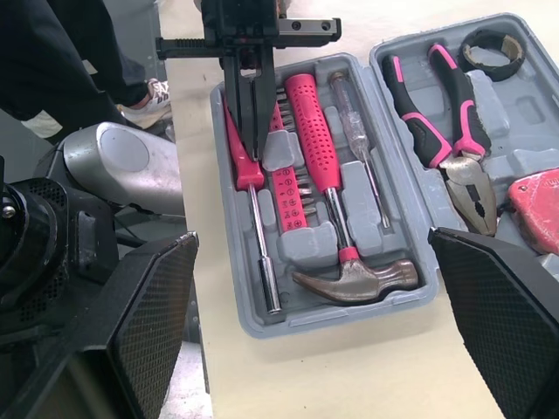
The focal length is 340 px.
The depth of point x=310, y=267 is 22.0 centimetres.
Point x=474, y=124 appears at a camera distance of 23.5 centimetres.
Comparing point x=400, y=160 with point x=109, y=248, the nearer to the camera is point x=400, y=160.
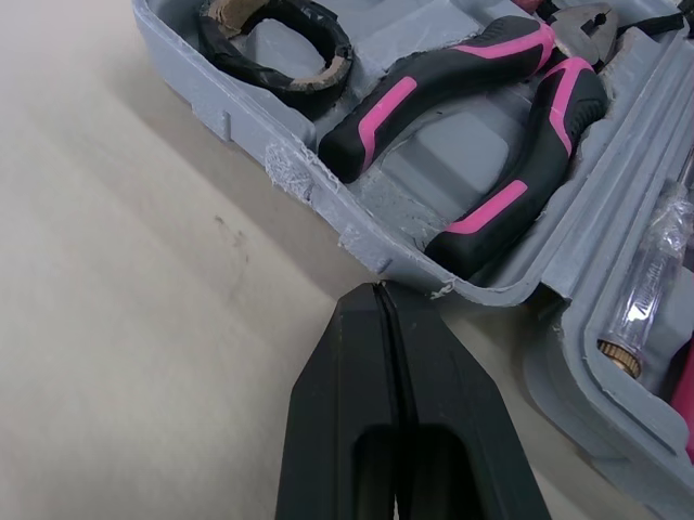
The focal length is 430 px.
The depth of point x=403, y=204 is 11.2 centimetres.
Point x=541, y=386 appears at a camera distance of 9.6 centimetres.
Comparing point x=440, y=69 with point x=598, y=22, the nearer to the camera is point x=440, y=69.
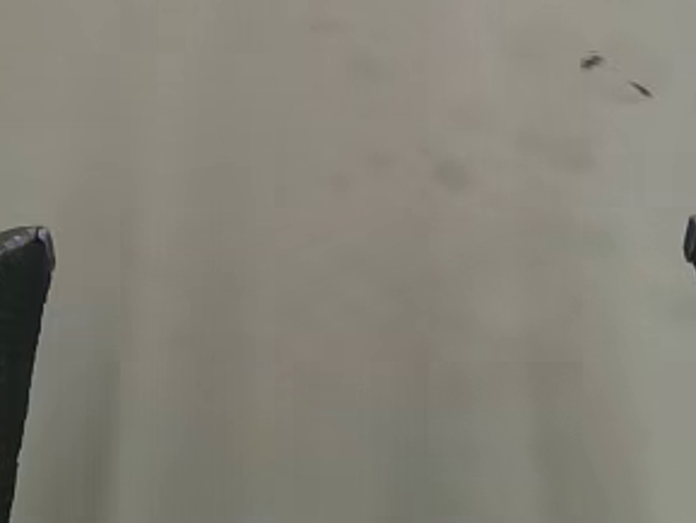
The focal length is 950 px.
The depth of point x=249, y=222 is 17.8 centimetres.
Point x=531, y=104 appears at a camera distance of 19.5 centimetres.
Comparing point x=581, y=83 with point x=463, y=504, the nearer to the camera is point x=463, y=504.
